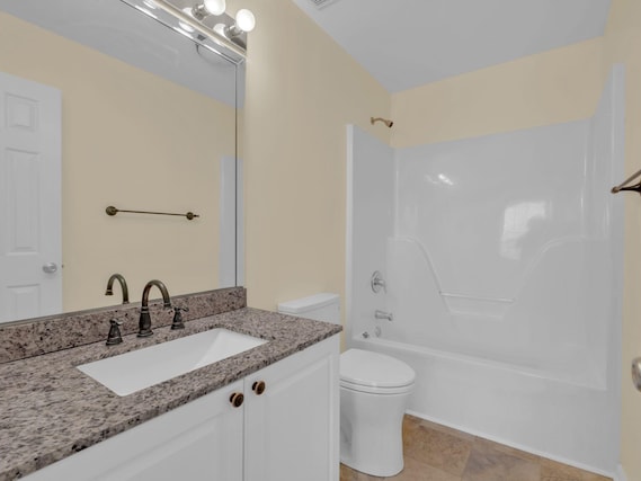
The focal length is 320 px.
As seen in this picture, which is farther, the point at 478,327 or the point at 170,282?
the point at 478,327

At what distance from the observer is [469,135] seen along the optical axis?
2.50m

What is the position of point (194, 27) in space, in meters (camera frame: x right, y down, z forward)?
(-0.52, -0.88, 1.36)

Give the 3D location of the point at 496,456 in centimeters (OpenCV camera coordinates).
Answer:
(96, 118, 172)

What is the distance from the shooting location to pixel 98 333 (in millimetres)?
1069

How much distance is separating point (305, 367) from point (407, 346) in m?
1.27

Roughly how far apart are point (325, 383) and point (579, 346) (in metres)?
1.90

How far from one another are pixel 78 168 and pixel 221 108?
25.5 inches

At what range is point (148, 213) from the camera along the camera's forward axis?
1217 mm

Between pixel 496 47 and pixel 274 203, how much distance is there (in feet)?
6.18

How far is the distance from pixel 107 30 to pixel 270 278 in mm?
1165

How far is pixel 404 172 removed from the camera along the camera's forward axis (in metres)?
2.79

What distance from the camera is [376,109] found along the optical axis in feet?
8.73

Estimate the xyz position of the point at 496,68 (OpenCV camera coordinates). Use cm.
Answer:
(132, -129, 236)

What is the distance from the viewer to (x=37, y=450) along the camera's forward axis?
0.53 meters

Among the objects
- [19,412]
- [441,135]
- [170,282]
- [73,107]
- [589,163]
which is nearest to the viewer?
[19,412]

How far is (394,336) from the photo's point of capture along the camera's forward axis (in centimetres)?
269

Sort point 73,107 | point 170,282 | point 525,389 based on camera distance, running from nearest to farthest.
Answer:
point 73,107
point 170,282
point 525,389

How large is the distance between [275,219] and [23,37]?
3.54 ft

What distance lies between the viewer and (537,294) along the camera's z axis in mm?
2214

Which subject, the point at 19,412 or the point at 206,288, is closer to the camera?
the point at 19,412

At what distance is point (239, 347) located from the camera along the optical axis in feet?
3.88

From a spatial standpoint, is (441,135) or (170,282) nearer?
(170,282)
